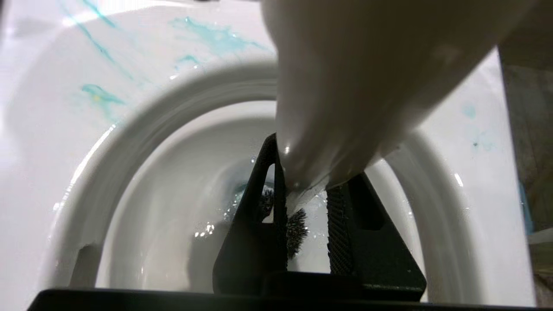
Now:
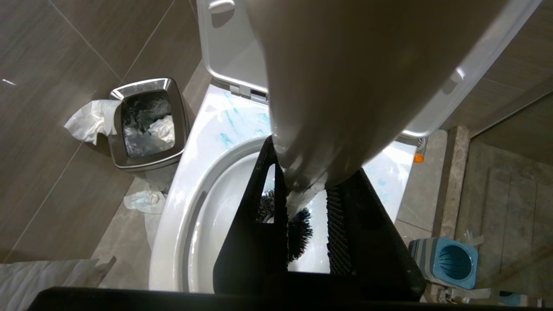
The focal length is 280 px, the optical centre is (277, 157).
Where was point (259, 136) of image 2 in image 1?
[191, 72]
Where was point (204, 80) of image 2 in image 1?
hidden
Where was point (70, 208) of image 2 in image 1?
out of view
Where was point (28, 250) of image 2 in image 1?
out of view
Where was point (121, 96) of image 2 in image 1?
out of view
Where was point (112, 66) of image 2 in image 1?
out of view
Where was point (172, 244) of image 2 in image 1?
out of view
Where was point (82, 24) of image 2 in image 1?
out of view
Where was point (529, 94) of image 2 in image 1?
out of view
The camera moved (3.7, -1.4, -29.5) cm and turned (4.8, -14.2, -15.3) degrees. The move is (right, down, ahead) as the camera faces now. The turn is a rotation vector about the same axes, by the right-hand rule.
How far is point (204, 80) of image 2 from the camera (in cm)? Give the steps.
Same point in image 1: hidden, so can't triangulate
Depth by eye ≈ 103.2 cm
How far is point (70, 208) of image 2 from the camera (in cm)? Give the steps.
Same point in image 1: out of view, so can't triangulate
Depth by eye ≈ 71.7 cm
